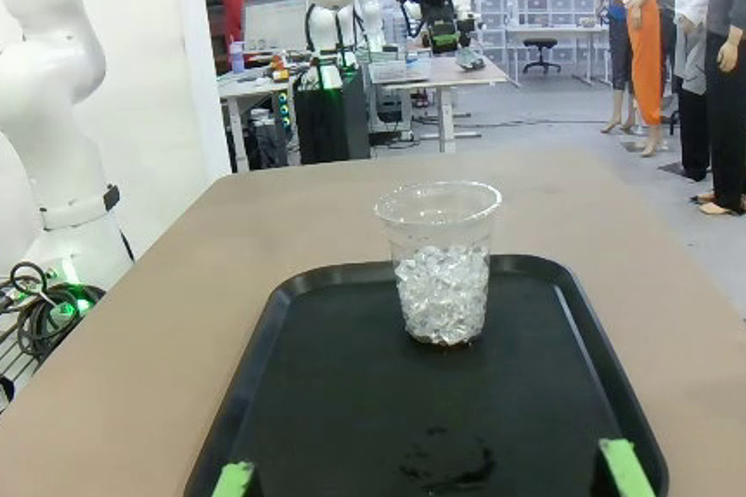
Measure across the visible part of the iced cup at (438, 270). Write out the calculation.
True size: about 11.6 cm
Edge pixels: (438, 182), (438, 345)
Size in the image = 345 - 182 = 163 px
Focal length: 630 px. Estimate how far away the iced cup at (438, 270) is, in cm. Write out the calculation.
Distance from the camera = focal length * true size / size in the image = 630 * 11.6 / 163 = 44.8 cm
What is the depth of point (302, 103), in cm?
314.6
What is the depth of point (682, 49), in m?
3.00
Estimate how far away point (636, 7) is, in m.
3.35
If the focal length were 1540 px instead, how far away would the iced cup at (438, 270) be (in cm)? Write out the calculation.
Distance from the camera = focal length * true size / size in the image = 1540 * 11.6 / 163 = 109.6 cm
